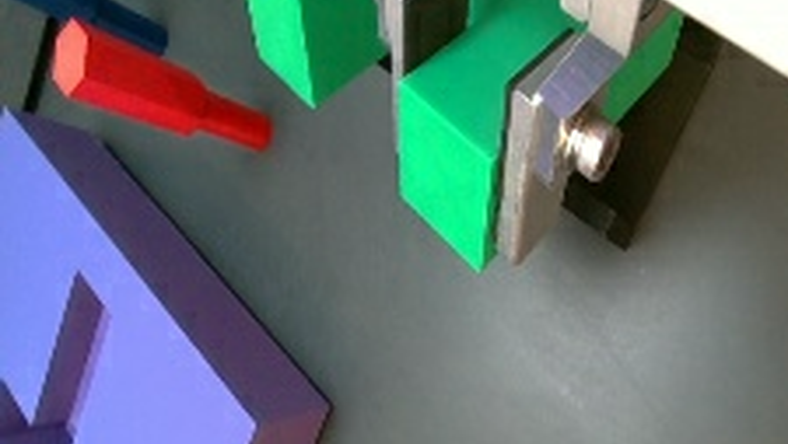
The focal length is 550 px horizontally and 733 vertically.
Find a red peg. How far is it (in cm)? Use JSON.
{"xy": [99, 71], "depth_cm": 21.0}
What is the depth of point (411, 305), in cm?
25.5
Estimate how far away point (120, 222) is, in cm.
28.7
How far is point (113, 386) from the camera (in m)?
0.266
